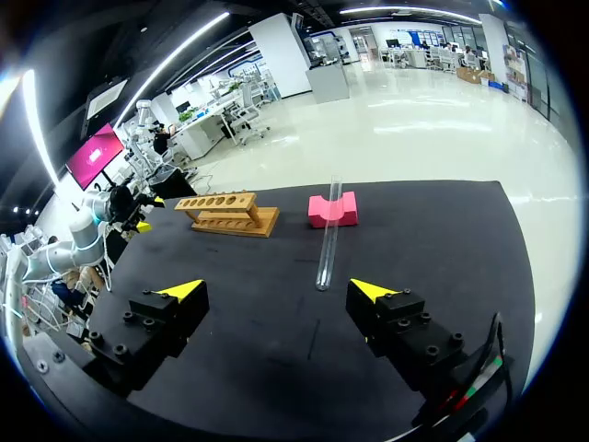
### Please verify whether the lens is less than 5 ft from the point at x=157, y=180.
no

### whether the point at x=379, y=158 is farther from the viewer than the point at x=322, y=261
yes

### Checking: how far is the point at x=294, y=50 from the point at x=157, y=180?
14.5 ft

